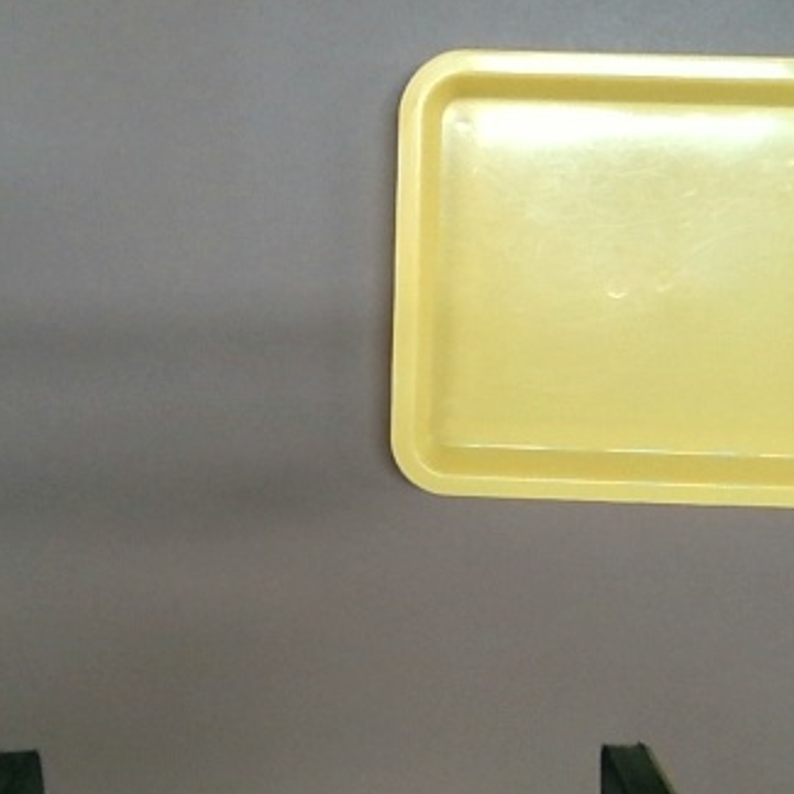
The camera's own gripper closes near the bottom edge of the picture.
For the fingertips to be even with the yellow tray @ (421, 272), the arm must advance 42.1 centimeters.
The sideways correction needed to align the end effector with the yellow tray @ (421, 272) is 3.6 centimeters to the right.
